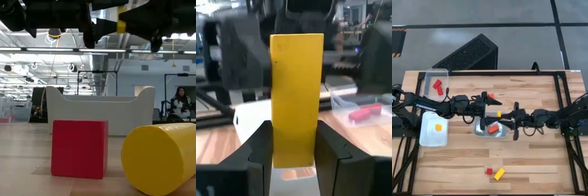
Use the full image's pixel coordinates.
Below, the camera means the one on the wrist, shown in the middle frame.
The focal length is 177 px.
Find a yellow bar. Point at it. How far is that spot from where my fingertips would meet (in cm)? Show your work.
Where the fingertips would meet: at (287, 128), depth ~ 10.9 cm
Yellow bar: at (295, 92), depth ~ 8.9 cm
Ahead = object depth - fingertip depth = 8.9 - 10.9 = -2.0 cm
Right of the fingertips ~ 0.2 cm
Down from the fingertips ~ -2.2 cm
Straight-line distance = sqrt(ahead**2 + right**2 + down**2) = sqrt((-2.0)**2 + 0.2**2 + (-2.2)**2) = 3.0 cm
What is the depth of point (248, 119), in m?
0.53
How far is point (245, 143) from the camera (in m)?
0.08
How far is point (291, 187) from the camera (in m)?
0.29
